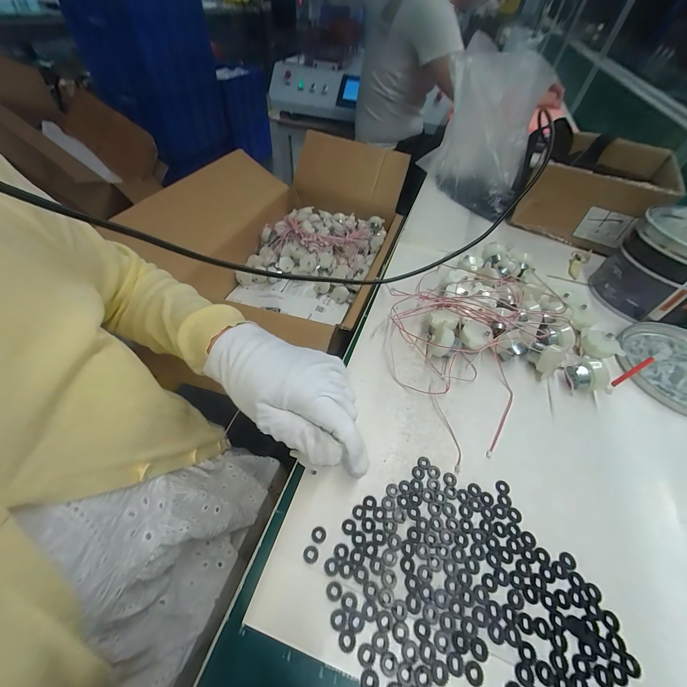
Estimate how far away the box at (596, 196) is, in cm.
52.1
